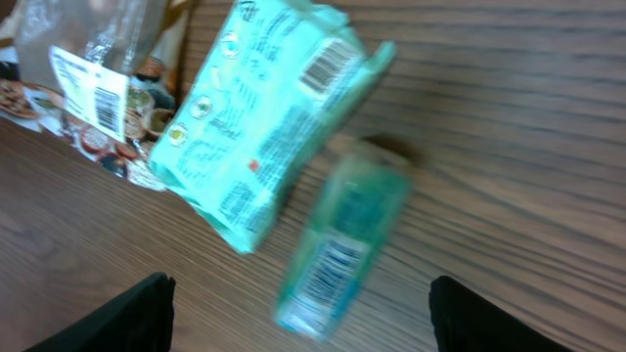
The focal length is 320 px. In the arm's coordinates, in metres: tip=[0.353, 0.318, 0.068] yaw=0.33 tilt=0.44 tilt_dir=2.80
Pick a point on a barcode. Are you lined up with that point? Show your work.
Barcode: at (335, 58)
Going straight down, the gripper lands at: (329, 264)
Gap right in the picture: about -0.009 m
Gap up in the picture: about 0.077 m
Picture right, in the arm's axes = (cos(yaw), sin(yaw)) = (cos(0.33), sin(0.33)) = (0.946, 0.324)
Picture up, in the arm's axes = (-sin(yaw), cos(yaw)) = (-0.324, 0.946)
Move = gap right * picture right + gap up * picture up = -0.009 * (0.946, 0.324) + 0.077 * (-0.324, 0.946) = (-0.033, 0.070) m
Goal = tip + move = (0.353, 0.318) + (-0.033, 0.070) = (0.320, 0.388) m
Distance to move = sqrt((-0.033)^2 + 0.070^2) = 0.077 m
Lined up (within 0.02 m)? 0.077 >= 0.02, so no
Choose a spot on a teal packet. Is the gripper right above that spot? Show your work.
Teal packet: at (290, 71)
Going straight down, the gripper lands at: (329, 264)
Gap right in the picture: about -0.028 m
Gap up in the picture: about 0.072 m
Picture right, in the arm's axes = (cos(yaw), sin(yaw)) = (cos(0.33), sin(0.33)) = (0.946, 0.324)
Picture up, in the arm's axes = (-sin(yaw), cos(yaw)) = (-0.324, 0.946)
Move = gap right * picture right + gap up * picture up = -0.028 * (0.946, 0.324) + 0.072 * (-0.324, 0.946) = (-0.050, 0.059) m
Goal = tip + move = (0.353, 0.318) + (-0.050, 0.059) = (0.303, 0.377) m
Distance to move = sqrt((-0.050)^2 + 0.059^2) = 0.077 m
Lined up (within 0.02 m)? 0.077 >= 0.02, so no
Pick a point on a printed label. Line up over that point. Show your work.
Printed label: at (94, 87)
Going straight down, the gripper lands at: (329, 264)
Gap right in the picture: about -0.140 m
Gap up in the picture: about 0.069 m
Picture right, in the arm's axes = (cos(yaw), sin(yaw)) = (cos(0.33), sin(0.33)) = (0.946, 0.324)
Picture up, in the arm's axes = (-sin(yaw), cos(yaw)) = (-0.324, 0.946)
Move = gap right * picture right + gap up * picture up = -0.140 * (0.946, 0.324) + 0.069 * (-0.324, 0.946) = (-0.155, 0.020) m
Goal = tip + move = (0.353, 0.318) + (-0.155, 0.020) = (0.198, 0.338) m
Distance to move = sqrt((-0.155)^2 + 0.020^2) = 0.156 m
Lined up before moving (within 0.02 m)? 0.156 >= 0.02, so no
